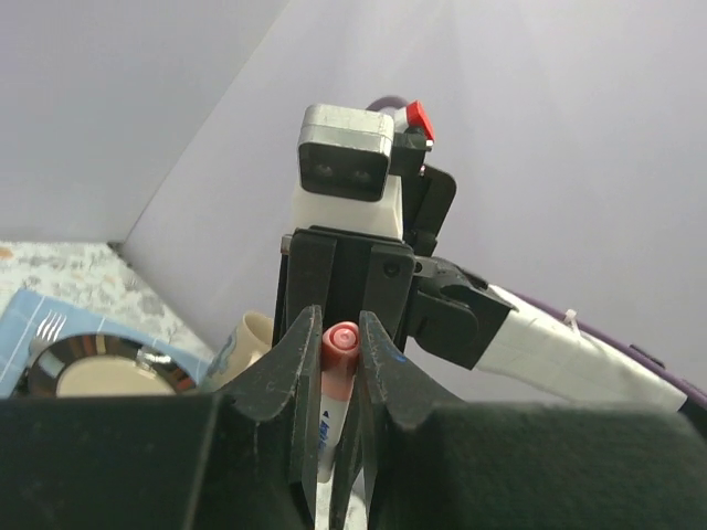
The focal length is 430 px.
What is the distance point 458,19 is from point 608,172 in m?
0.345

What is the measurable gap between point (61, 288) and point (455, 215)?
2.040ft

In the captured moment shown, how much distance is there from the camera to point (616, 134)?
2.098 feet

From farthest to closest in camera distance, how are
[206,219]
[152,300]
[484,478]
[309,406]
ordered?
[206,219] > [152,300] > [309,406] > [484,478]

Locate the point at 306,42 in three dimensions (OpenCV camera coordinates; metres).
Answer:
(-0.070, -0.417, 0.792)

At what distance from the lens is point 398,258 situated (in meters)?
0.208

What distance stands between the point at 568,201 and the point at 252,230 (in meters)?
0.546

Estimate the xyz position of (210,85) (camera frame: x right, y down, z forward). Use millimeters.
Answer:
(-238, -325, 763)

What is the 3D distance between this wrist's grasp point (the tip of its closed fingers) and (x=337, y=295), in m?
0.064

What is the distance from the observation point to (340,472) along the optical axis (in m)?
0.185

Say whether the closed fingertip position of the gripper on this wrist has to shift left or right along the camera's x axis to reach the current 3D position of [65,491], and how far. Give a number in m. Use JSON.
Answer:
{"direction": "left", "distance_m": 0.018}

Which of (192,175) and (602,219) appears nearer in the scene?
(602,219)

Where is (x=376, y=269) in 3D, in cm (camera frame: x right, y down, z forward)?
(1.5, 0.0, 20.9)

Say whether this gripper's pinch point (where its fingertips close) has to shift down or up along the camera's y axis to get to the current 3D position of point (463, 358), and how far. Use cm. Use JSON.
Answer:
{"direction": "down", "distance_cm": 4.5}

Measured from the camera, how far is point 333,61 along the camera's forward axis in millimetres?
777

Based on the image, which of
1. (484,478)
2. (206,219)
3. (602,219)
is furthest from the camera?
(206,219)

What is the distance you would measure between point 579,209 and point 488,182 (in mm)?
140

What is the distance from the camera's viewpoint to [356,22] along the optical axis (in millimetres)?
763

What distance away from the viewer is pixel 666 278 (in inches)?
24.51

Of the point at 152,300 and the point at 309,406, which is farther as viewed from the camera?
the point at 152,300

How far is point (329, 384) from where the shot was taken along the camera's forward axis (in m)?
0.133

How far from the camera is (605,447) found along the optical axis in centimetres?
3.1

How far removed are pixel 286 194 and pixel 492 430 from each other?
31.38 inches

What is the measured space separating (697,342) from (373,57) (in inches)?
26.50

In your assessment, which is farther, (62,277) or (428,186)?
(62,277)

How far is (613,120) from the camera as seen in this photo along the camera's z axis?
2.102ft

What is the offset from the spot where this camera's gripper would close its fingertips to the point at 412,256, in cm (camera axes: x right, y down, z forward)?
(3.4, -2.4, 6.0)
